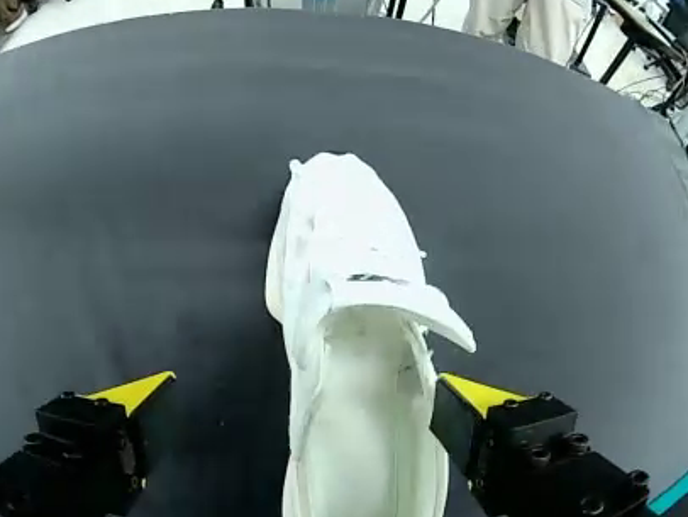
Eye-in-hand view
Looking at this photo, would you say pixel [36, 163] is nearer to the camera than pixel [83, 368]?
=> no
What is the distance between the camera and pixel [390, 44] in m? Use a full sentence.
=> Pixel [390, 44] has a depth from the camera of 0.391 meters.
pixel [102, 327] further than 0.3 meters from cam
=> no
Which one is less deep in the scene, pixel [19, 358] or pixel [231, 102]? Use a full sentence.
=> Looking at pixel [19, 358] and pixel [231, 102], the camera sits closer to pixel [19, 358].
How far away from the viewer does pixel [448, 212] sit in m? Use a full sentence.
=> Pixel [448, 212] has a depth from the camera of 0.307 meters.
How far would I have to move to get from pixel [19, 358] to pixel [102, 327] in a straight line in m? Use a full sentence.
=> The direct distance between pixel [19, 358] and pixel [102, 327] works out to 0.096 meters.
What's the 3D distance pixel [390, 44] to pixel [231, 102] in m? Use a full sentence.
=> As the crow flies, pixel [390, 44] to pixel [231, 102] is 0.219 meters.
